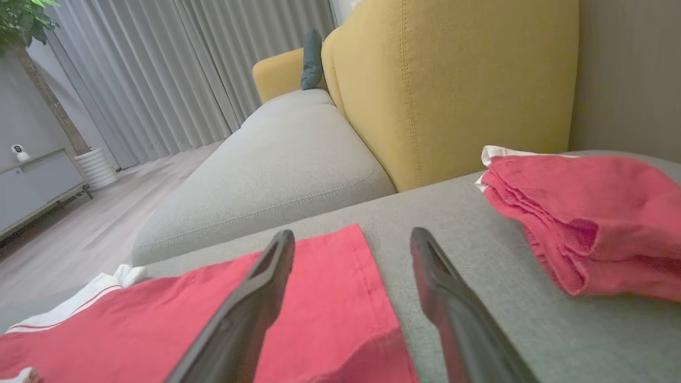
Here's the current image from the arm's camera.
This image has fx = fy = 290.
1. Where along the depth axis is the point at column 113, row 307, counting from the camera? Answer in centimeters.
28.7 cm
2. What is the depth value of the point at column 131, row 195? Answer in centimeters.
240.2 cm
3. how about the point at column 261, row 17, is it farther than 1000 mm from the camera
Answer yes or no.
yes
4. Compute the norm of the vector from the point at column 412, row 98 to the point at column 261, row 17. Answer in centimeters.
350.1 cm
